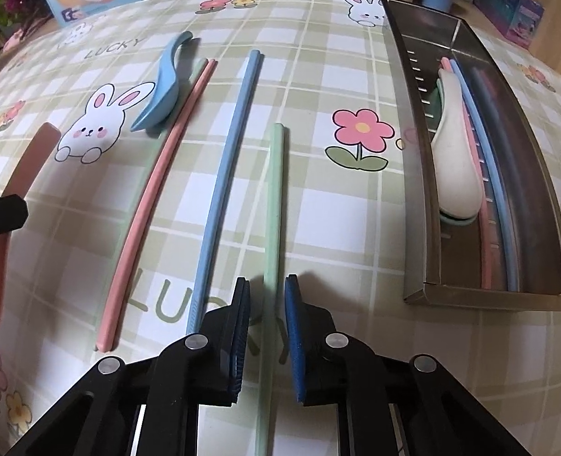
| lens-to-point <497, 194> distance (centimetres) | 14.5 |
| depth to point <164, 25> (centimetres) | 25.5 |
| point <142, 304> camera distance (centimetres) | 12.7 |
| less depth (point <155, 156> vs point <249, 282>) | point <249, 282> |
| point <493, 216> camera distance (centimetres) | 14.2 |
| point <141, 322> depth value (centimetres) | 12.3 |
